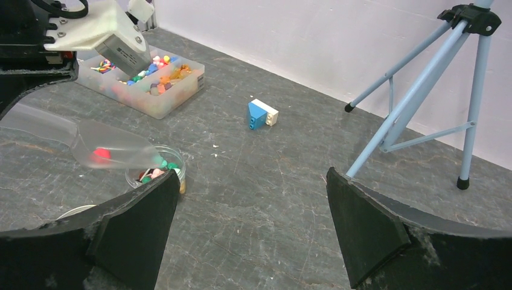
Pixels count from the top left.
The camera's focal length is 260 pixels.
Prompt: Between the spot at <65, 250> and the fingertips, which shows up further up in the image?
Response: the fingertips

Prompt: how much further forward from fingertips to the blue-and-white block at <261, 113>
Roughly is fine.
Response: about 32 centimeters

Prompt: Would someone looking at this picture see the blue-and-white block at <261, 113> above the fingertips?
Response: yes

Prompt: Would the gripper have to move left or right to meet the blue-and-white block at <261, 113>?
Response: right

